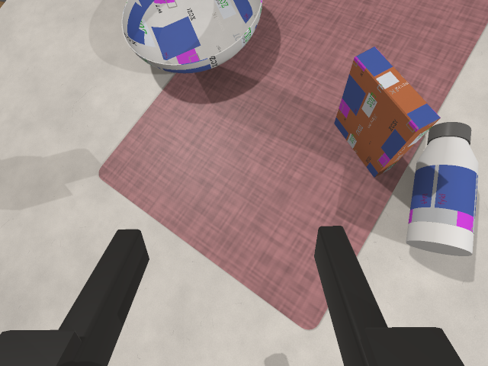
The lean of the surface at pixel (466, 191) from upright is 72 deg.
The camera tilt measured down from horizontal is 70 deg.
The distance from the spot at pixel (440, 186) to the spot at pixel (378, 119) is 71 mm.
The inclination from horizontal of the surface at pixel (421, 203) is 63 deg.
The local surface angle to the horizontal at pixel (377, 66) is 0 deg.
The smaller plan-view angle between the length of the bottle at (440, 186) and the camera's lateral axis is 73 deg.
